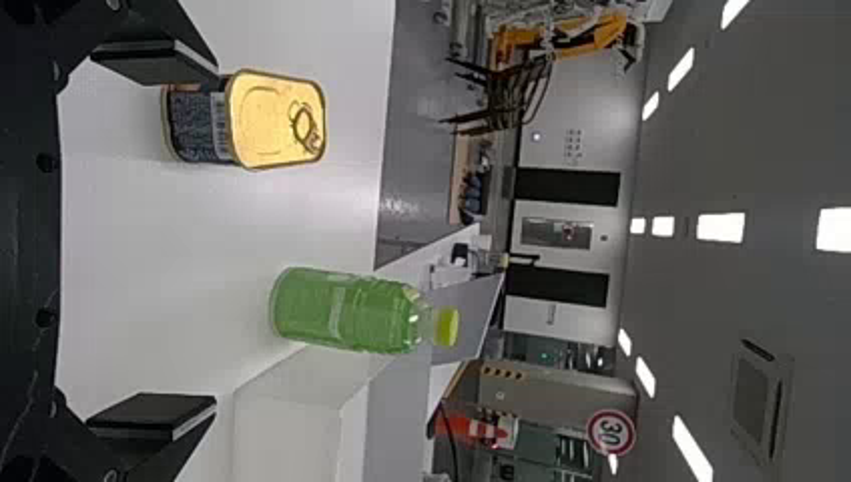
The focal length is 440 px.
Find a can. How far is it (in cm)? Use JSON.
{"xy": [249, 123], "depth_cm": 25.0}
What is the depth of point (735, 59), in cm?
440.2
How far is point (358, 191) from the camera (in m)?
0.507
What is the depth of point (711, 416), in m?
3.962
